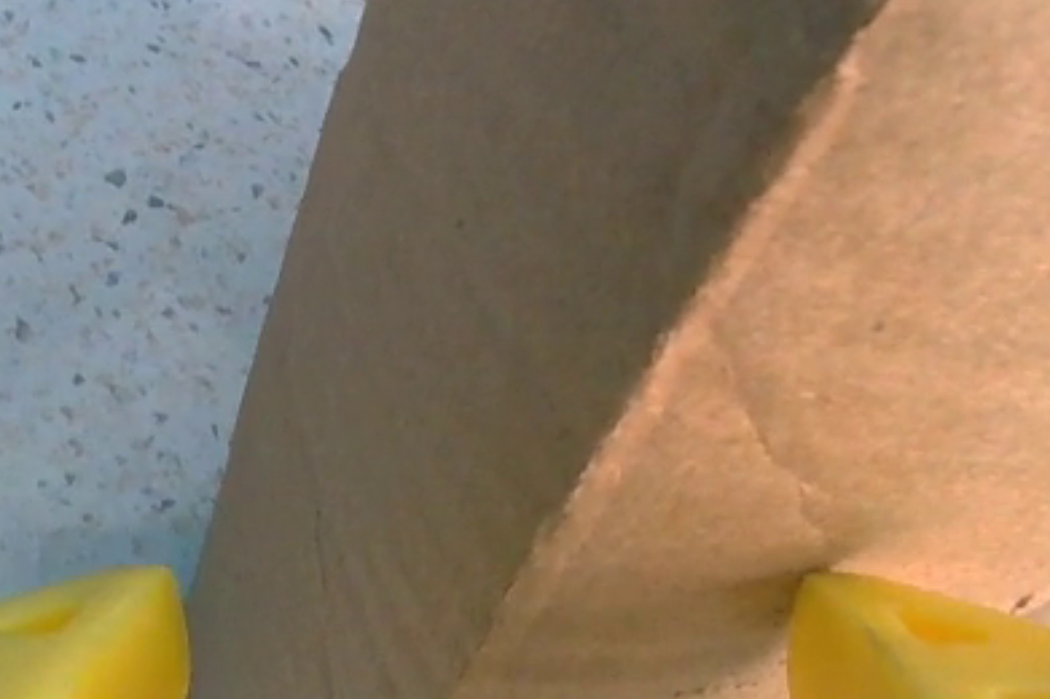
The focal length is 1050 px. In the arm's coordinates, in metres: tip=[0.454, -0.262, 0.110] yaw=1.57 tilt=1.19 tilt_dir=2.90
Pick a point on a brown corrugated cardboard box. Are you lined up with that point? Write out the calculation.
Brown corrugated cardboard box: at (823, 176)
Going straight down, the gripper lands at: (486, 624)
Gap right in the image ≈ -0.008 m (measured in the arm's xy plane; from this camera angle, the point appears right of the landing spot)
Gap up in the image ≈ 0.010 m
Image right, in the arm's axes = (cos(yaw), sin(yaw)) = (cos(1.57), sin(1.57)) = (0.001, 1.000)
Image up, in the arm's axes = (-sin(yaw), cos(yaw)) = (-1.000, 0.001)
Move = gap right × image right + gap up × image up = -0.008 × (0.001, 1.000) + 0.010 × (-1.000, 0.001) = (-0.010, -0.008) m
Target = tip + move = (0.454, -0.262) + (-0.010, -0.008) = (0.444, -0.270) m
Length of the move = √((-0.010)² + (-0.008)²) = 0.013 m
Lined up (within 0.02 m)? 0.013 < 0.02, so yes
